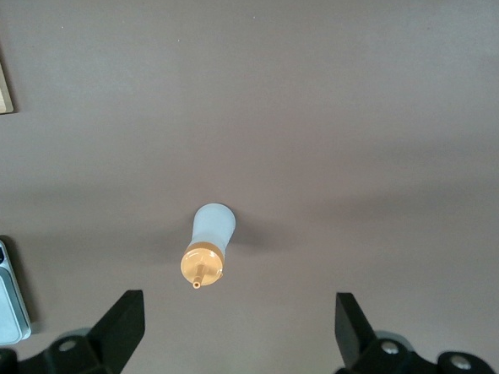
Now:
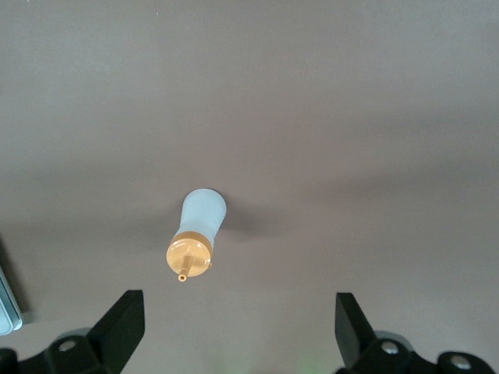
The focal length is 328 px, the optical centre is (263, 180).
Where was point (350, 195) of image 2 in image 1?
[355, 212]
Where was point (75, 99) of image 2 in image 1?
[98, 116]
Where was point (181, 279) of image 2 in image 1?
[195, 286]
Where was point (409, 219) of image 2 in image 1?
[411, 237]
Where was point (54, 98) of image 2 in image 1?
[78, 115]
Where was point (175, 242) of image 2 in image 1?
[188, 252]
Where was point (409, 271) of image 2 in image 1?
[412, 288]
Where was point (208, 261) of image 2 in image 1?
[220, 271]
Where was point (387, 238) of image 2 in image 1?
[390, 255]
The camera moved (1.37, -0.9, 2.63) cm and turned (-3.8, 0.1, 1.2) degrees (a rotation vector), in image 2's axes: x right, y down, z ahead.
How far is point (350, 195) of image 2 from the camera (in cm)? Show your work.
In image 1: (355, 212)
Lens distortion: small
Corrected for the turn = (355, 212) rotated by (3.8, -0.1, -1.2) degrees = (354, 188)
Disparity in y = 188 - 195 = -7 px, too small to triangulate
Estimated depth ~ 53.8 cm
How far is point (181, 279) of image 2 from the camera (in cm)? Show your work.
In image 1: (195, 286)
Lens distortion: small
Corrected for the turn = (195, 286) rotated by (3.8, -0.1, -1.2) degrees = (198, 264)
Disparity in x = 198 - 181 = 17 px
Pixels from centre = 198 - 263 = -65 px
Depth = (focal length * move right - pixels from centre * move ahead) / disparity = (328 * 1.37 - (-65) * 2.63) / 17 = (449.36 - (-170.95)) / 17 = 620.31 / 17 = 36.5 cm
